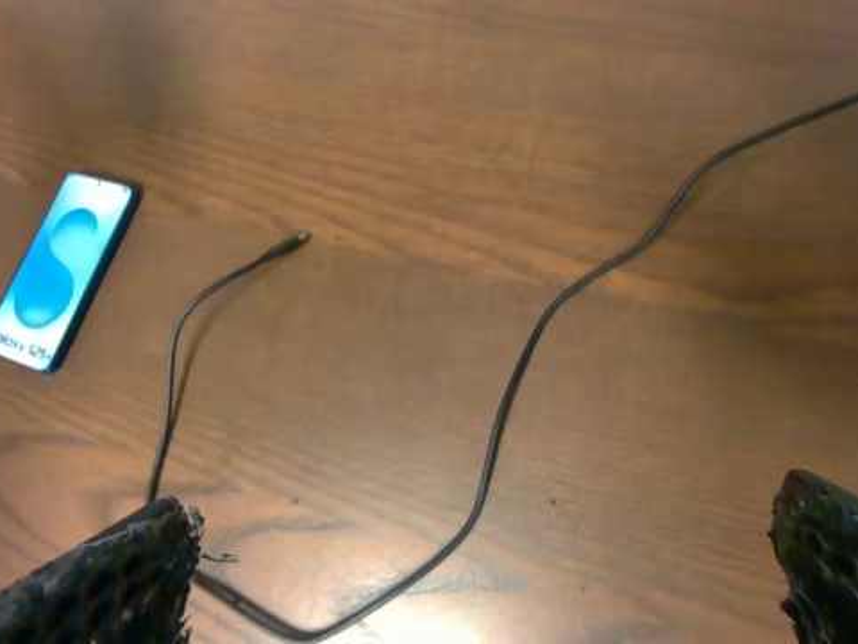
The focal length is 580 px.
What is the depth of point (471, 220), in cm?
40.4
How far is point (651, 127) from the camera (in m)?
0.397
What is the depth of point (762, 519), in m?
0.321
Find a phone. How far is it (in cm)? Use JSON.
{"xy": [50, 292], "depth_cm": 44.4}
